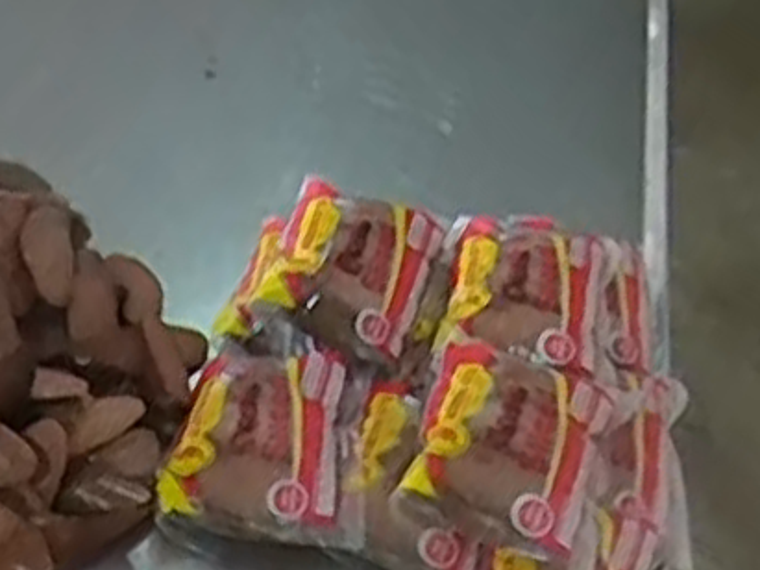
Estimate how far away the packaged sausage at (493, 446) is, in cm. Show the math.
Endpoints: (420, 416), (591, 473)
Physical size: about 10.4 cm
Apparent size = sqrt((591 - 420)^2 + (473 - 416)^2) = 180 px
Focal length: about 1210 px
Distance from the camera = focal length * physical size / apparent size = 1210 * 10.4 / 180 = 69.9 cm
